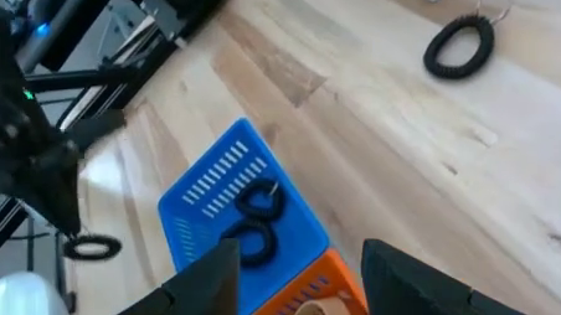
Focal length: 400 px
the spot at pixel (144,225) further from lens than the spot at pixel (529,293)
True or false? -> true
Is the spot at pixel (474,294) located more distant from the camera compared to the spot at pixel (518,115)? True or false? -> false
Roughly how far is the spot at pixel (88,179) from the spot at pixel (144,225) in the actual scene? Tell me briefly. -> distance from the spot at pixel (88,179) to the spot at pixel (144,225) is roughly 196 millimetres
